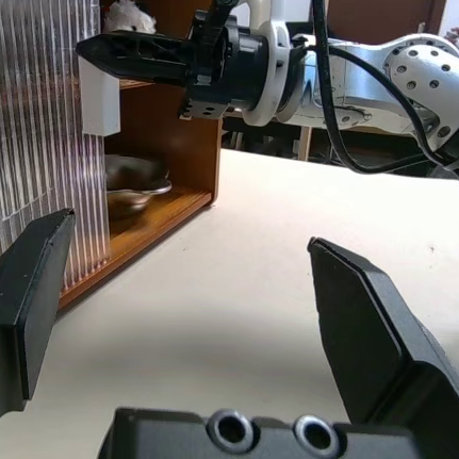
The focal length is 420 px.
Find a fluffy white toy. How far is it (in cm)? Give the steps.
Position in the image: (124, 16)
Edge pixels: (107, 15), (152, 16)
Apparent span = √((152 - 107)² + (16 - 15)²) = 45 px
Actual span ≈ 4.0 cm
Distance = focal length × actual span / apparent span = 420 × 4.0 / 45 = 37.3 cm
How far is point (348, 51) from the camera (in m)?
0.260
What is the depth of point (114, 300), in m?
0.336
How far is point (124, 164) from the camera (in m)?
0.470
